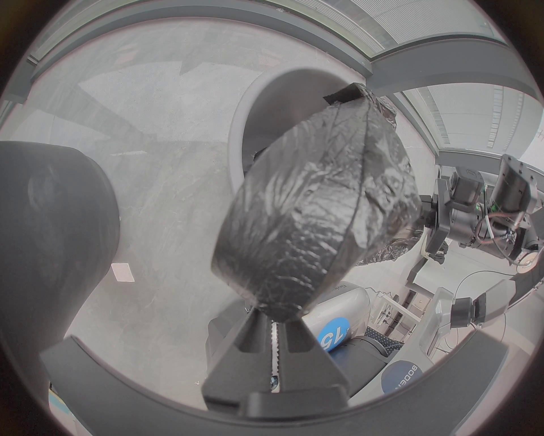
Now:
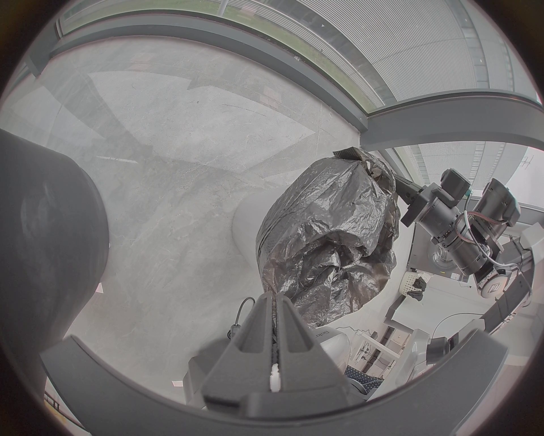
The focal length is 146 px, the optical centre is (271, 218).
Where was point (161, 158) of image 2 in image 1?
[157, 126]
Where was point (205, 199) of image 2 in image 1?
[204, 157]
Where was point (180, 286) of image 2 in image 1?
[191, 248]
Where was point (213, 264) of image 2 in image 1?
[221, 222]
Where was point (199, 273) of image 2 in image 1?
[208, 232]
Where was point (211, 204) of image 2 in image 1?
[211, 160]
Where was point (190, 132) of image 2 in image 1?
[181, 96]
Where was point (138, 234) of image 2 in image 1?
[145, 201]
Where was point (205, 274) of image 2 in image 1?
[215, 233]
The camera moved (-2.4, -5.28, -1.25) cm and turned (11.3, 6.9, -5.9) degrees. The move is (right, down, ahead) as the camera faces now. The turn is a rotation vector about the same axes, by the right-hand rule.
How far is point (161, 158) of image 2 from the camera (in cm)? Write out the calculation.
Same point in image 1: (157, 126)
Lens distortion: too large to triangulate
Depth by eye: about 25.2 cm
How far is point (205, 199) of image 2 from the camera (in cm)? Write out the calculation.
Same point in image 1: (204, 157)
Lens distortion: too large to triangulate
Depth by eye: about 30.9 cm
